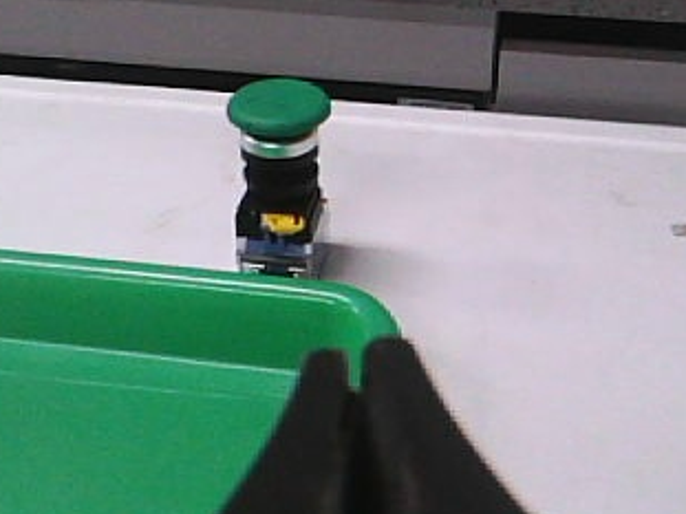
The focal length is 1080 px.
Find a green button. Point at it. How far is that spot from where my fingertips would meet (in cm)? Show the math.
Where the fingertips would meet: pixel (376, 429), depth ≈ 11.7 cm
Green button: pixel (279, 111), depth ≈ 39.1 cm
Forward = object depth - fingertip depth = 39.1 - 11.7 = 27.4 cm
Right of the fingertips ≈ -2.8 cm
Down from the fingertips ≈ -3.9 cm
Straight-line distance = √(forward² + right² + down²) = √(27.4² + (-2.8)² + (-3.9)²) = 27.8 cm
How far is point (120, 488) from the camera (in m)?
0.334
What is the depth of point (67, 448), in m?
0.349
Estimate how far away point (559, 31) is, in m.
0.537
